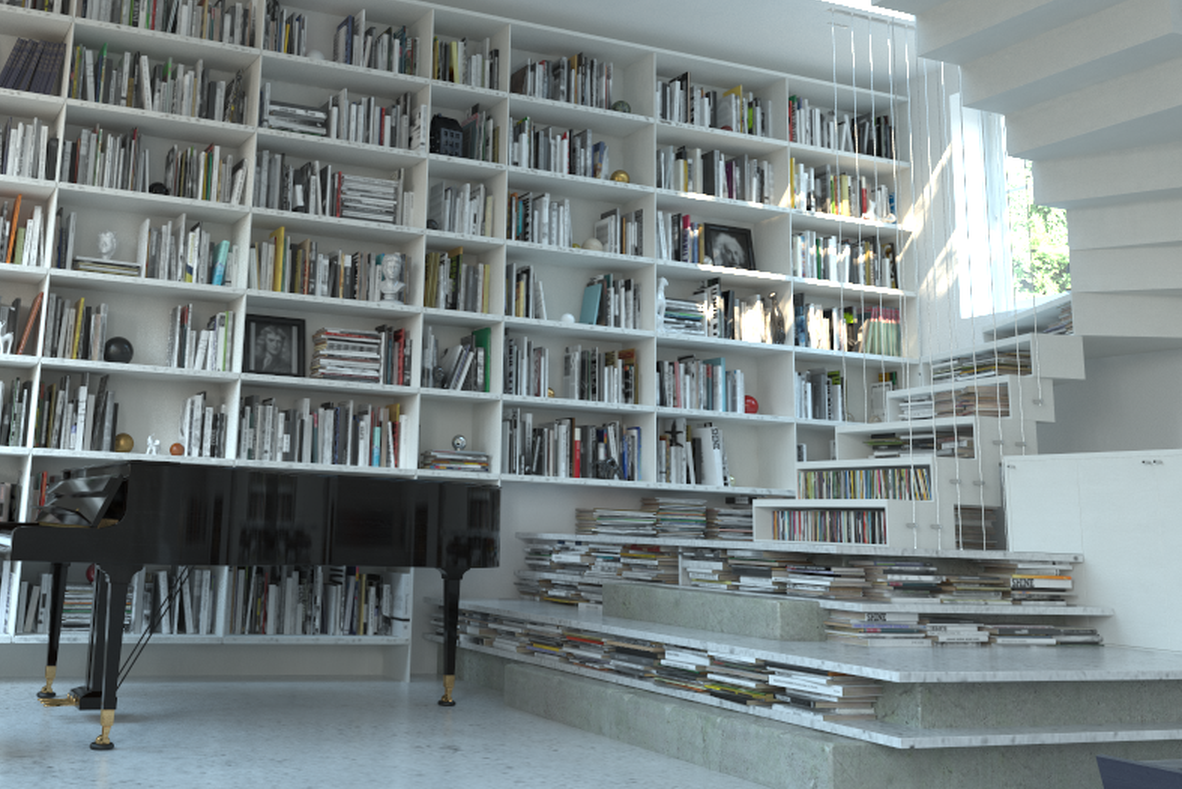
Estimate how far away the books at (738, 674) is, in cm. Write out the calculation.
Opposite edges: (707, 670), (768, 674)
True size ≈ 18.7 cm
Size in the image = √((768 - 707)² + (674 - 670)²) = 61 px
Focal length ≈ 1330 px
Depth = focal length · true size / size in the image = 1330 · 18.7 / 61 = 407.7 cm
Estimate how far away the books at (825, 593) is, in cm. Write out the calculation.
Opposite edges: (786, 593), (863, 594)
True size ≈ 26.5 cm
Size in the image = √((863 - 786)² + (594 - 593)²) = 77 px
Depth = focal length · true size / size in the image = 1330 · 26.5 / 77 = 457.7 cm
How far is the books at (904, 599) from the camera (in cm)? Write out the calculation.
Opposite edges: (868, 596), (940, 599)
True size ≈ 24.5 cm
Size in the image = √((940 - 868)² + (599 - 596)²) = 72 px
Depth = focal length · true size / size in the image = 1330 · 24.5 / 72 = 452.6 cm
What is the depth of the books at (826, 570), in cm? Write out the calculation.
Opposite edges: (786, 566), (864, 573)
True size ≈ 27.0 cm
Size in the image = √((864 - 786)² + (573 - 566)²) = 78 px
Depth = focal length · true size / size in the image = 1330 · 27.0 / 78 = 460.4 cm
